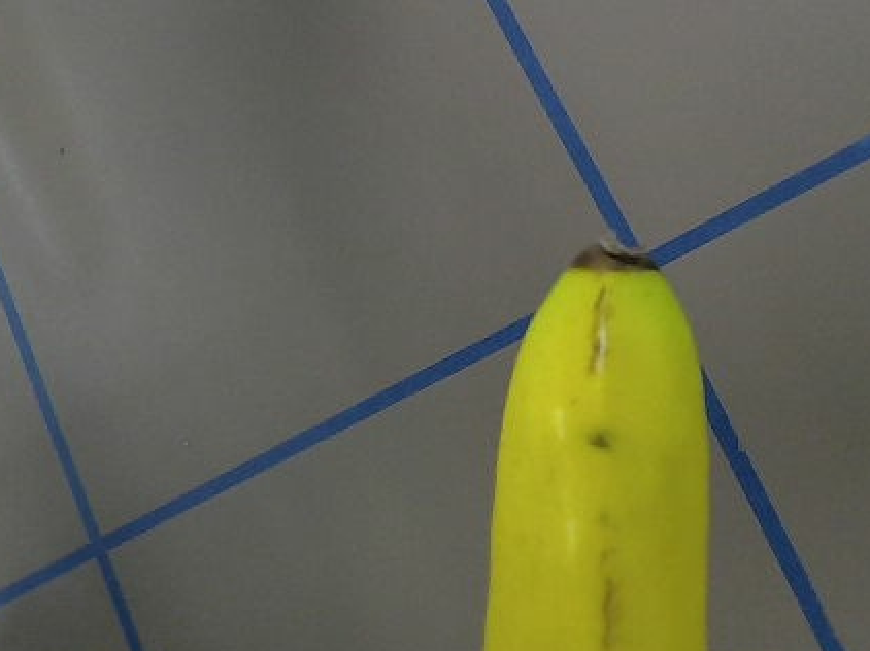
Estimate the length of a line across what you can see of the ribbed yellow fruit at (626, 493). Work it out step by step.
Physical size: about 4.2 cm
Edge pixels: (495, 493), (708, 493)
Size in the image = 708 - 495 = 213 px
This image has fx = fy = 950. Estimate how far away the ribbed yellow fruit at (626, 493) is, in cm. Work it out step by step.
Depth = focal length * physical size / size in the image = 950 * 4.2 / 213 = 18.7 cm
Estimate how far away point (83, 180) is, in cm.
64.2
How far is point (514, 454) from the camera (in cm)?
18.9
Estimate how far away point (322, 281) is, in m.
0.57
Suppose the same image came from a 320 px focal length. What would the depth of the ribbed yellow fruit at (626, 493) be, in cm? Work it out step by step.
Depth = focal length * physical size / size in the image = 320 * 4.2 / 213 = 6.3 cm
